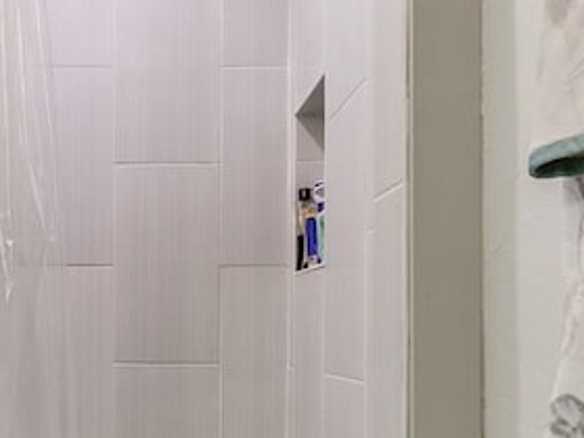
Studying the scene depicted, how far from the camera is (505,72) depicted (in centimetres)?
88

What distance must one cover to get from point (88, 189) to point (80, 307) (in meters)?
0.31

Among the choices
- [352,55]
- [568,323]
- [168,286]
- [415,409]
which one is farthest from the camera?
[168,286]

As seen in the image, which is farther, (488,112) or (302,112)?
(302,112)

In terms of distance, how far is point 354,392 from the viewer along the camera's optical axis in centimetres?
124

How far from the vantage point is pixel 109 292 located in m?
1.78

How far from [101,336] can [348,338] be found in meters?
0.75

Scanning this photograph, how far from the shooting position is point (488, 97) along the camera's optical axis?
2.97ft

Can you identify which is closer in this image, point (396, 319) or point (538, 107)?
point (538, 107)

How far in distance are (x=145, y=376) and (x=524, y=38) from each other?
1253 millimetres

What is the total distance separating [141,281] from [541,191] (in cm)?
121

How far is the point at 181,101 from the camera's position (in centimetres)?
189

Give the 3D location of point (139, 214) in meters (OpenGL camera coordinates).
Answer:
(-0.40, 0.01, -1.83)

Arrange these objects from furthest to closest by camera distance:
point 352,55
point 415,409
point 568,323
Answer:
point 352,55
point 415,409
point 568,323

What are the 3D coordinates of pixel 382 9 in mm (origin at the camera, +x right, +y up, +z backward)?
(112, 280, -1073)

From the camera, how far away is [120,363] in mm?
1766

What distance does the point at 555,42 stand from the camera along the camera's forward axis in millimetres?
666

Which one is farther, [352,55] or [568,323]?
[352,55]

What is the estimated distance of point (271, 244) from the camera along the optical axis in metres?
1.89

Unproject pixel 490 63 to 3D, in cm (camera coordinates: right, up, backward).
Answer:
(22, 17, -91)

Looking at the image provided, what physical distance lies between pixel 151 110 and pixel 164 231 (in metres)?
0.32

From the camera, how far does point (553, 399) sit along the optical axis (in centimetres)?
60

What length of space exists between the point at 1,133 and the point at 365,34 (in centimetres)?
62
